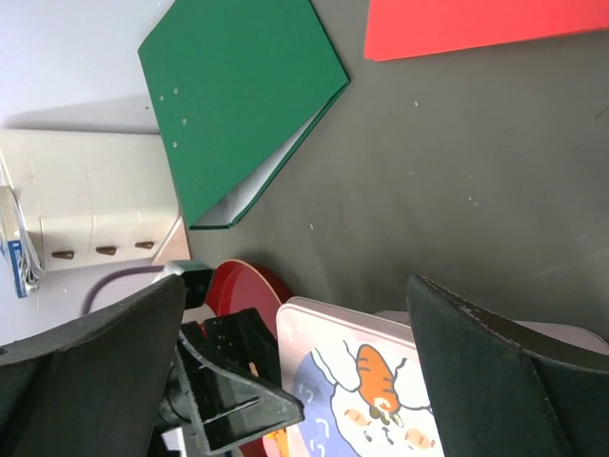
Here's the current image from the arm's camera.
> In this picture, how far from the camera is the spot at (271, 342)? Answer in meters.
Maybe 0.337 meters.
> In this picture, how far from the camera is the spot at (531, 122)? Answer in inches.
Maybe 8.6 inches.
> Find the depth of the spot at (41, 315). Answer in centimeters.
78.9 centimeters or so.
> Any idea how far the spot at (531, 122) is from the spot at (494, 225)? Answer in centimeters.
Best guess: 6.6 centimeters.
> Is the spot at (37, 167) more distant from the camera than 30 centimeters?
Yes
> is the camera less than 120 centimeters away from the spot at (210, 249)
Yes
